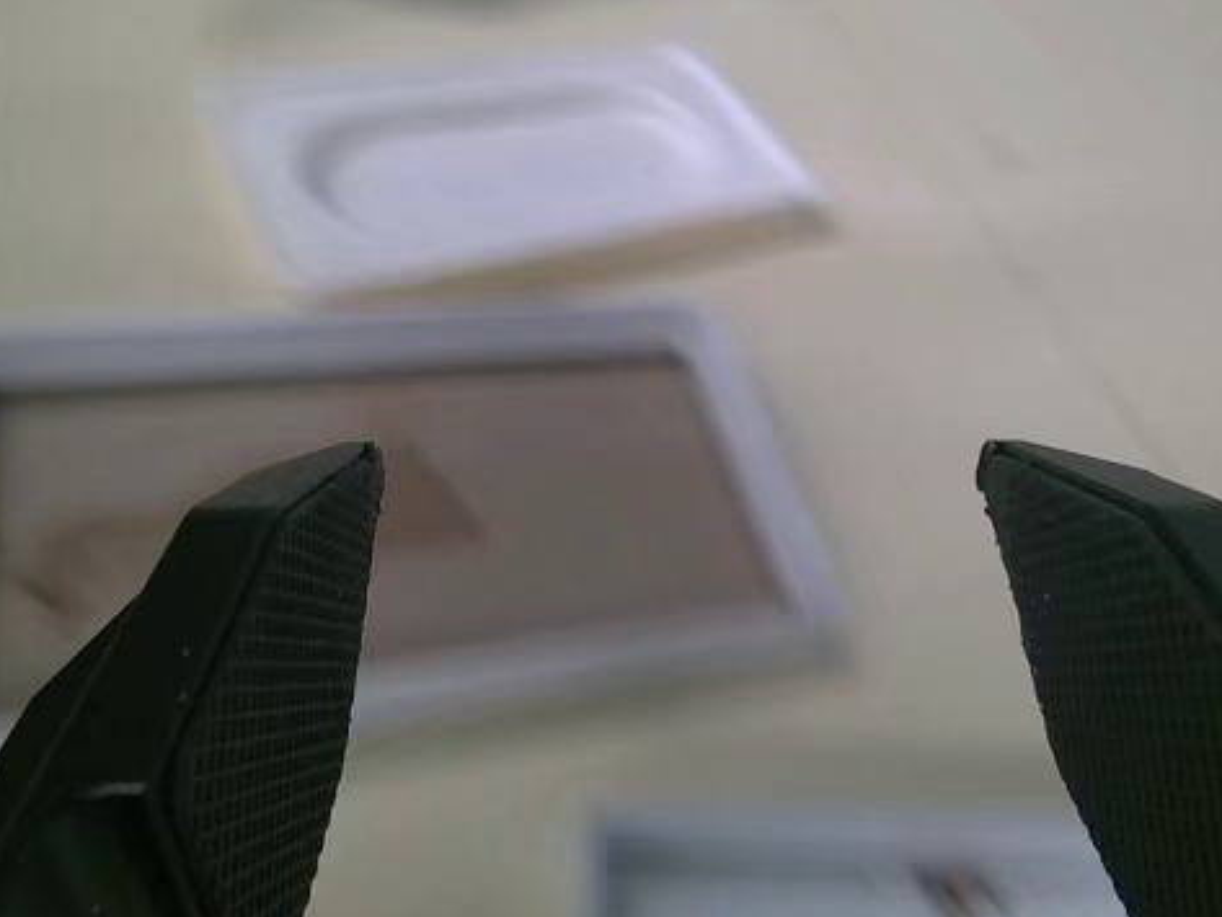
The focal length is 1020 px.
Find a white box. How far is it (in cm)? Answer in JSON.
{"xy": [517, 166], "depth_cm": 31.2}
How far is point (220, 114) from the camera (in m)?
0.302
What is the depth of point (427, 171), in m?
0.302
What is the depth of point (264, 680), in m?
0.069
